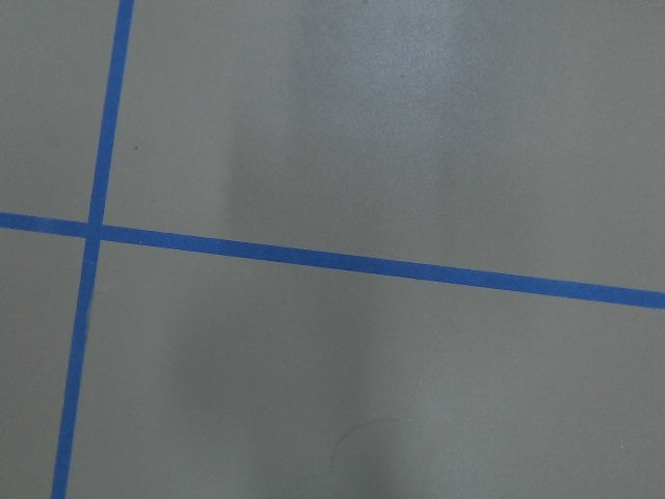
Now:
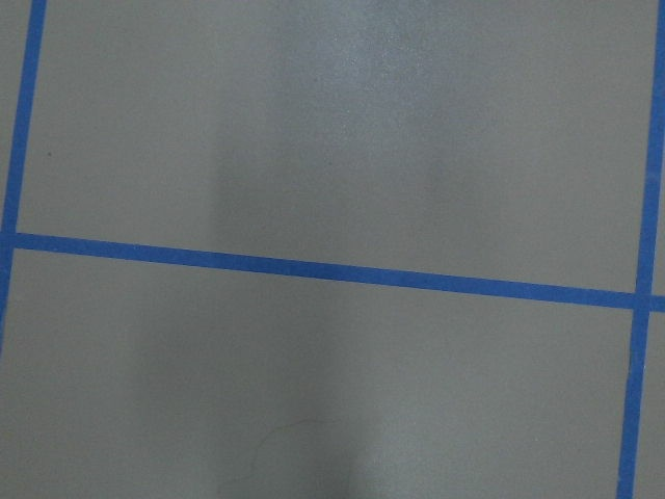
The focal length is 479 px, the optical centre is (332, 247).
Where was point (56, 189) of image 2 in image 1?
[142, 183]
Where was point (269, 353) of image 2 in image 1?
[351, 352]
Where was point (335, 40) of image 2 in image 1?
[424, 35]
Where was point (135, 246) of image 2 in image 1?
[219, 241]
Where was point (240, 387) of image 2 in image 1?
[321, 384]
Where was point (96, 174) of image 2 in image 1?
[181, 168]
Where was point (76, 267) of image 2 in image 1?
[160, 260]
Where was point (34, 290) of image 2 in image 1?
[119, 282]
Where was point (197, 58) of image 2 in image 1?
[284, 54]
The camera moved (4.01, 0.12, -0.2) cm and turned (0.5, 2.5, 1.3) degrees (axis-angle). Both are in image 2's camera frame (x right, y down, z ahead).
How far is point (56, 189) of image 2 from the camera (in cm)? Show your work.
In image 1: (142, 183)
Lens distortion: small
Without the rotation = (142, 183) rotated by (-0.5, -2.5, -1.3) degrees = (116, 191)
Disparity in x = 116 - 56 = 60 px
Pixels from centre = 116 - 332 = -216 px
Depth = (focal length * move right - pixels from centre * move ahead) / disparity = (479 * 4.01 - (-216) * (-0.2)) / 60 = (1920.79 - 43.2) / 60 = 1877.59 / 60 = 31.3 cm
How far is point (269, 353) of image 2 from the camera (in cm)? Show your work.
In image 1: (351, 352)
Lens distortion: small
Without the rotation = (351, 352) rotated by (-0.5, -2.5, -1.3) degrees = (333, 356)
Disparity in x = 333 - 269 = 64 px
Pixels from centre = 333 - 332 = 1 px
Depth = (focal length * move right - pixels from centre * move ahead) / disparity = (479 * 4.01 - 1 * (-0.2)) / 64 = (1920.79 - (-0.2)) / 64 = 1920.99 / 64 = 30.0 cm
